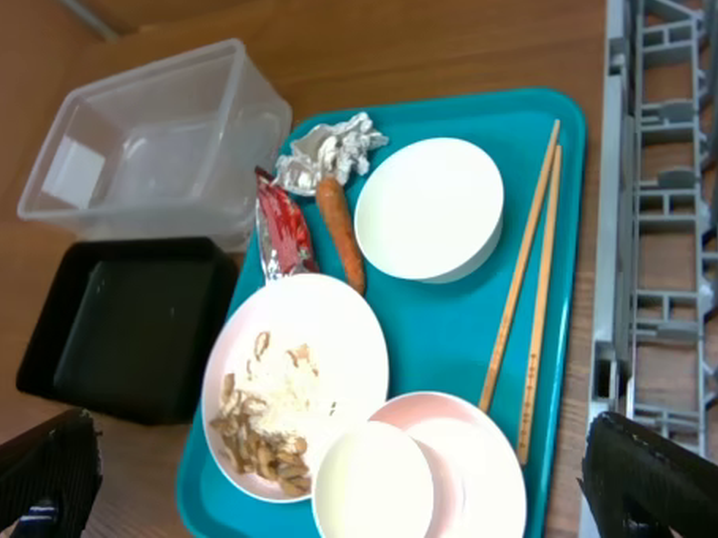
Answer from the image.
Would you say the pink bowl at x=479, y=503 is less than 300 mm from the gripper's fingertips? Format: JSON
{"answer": true}
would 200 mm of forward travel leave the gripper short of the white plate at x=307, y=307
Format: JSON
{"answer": true}
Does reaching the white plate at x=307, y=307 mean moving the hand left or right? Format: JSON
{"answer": "left"}
